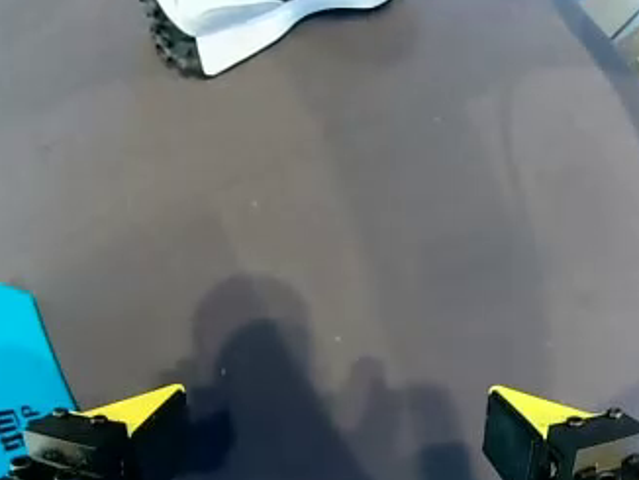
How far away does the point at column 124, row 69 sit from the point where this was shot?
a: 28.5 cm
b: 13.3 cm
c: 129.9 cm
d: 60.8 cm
a
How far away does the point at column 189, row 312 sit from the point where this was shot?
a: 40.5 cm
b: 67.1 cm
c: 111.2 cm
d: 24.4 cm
d
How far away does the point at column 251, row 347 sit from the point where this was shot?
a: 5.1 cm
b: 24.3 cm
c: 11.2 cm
b
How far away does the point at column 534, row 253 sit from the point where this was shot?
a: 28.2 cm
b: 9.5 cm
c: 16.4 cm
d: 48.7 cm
a
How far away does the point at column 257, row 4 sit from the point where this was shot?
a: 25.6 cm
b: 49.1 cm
a
